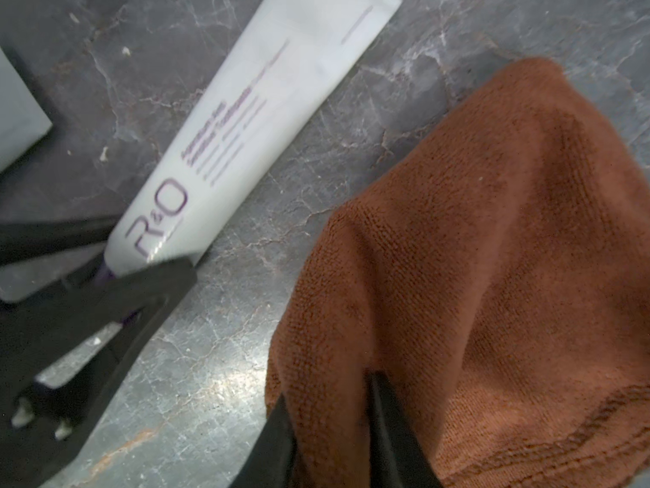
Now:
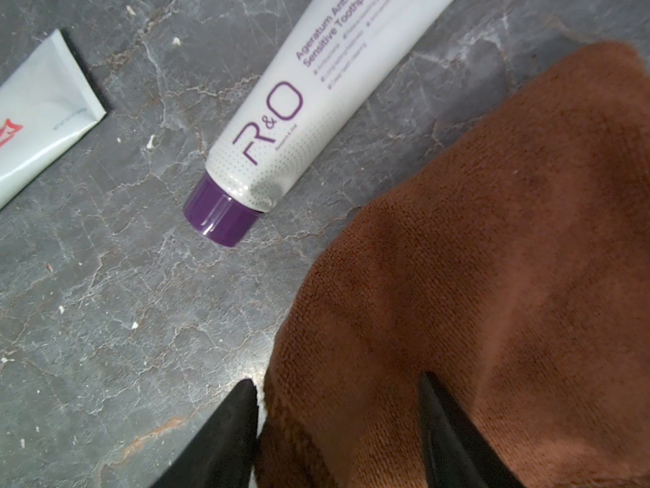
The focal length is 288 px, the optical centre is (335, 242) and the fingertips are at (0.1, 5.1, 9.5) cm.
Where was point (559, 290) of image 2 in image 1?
[498, 280]
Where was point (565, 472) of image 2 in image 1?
[503, 441]
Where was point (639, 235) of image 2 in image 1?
[564, 232]
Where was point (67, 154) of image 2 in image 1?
[12, 168]
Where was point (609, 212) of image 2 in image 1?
[541, 211]
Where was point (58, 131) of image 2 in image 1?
out of view
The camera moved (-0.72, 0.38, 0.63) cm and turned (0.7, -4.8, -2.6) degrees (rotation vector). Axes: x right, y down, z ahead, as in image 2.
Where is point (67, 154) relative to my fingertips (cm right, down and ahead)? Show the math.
Same point in image 1: (12, 168)
Lens distortion: small, but non-square pixels can throw off triangulation
Estimated depth ≈ 16.1 cm
Right of the camera ≈ -15.0 cm
Down from the camera ≈ -4.6 cm
From the fingertips = (right, down, depth) − fingertips = (-15.0, -4.6, 16.1) − (0.1, 5.1, 9.5) = (-15.1, -9.7, 6.6) cm
Would closing now pinch that exact spot? no
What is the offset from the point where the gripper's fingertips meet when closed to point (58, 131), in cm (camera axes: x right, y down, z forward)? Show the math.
Same point in image 1: out of view, so can't triangulate
Estimated depth ≈ 14.8 cm
Right of the camera ≈ -14.3 cm
Down from the camera ≈ -5.3 cm
From the fingertips = (right, down, depth) − fingertips = (-14.3, -5.3, 14.8) − (0.1, 5.1, 9.5) = (-14.4, -10.4, 5.3) cm
Would closing now pinch that exact spot? no
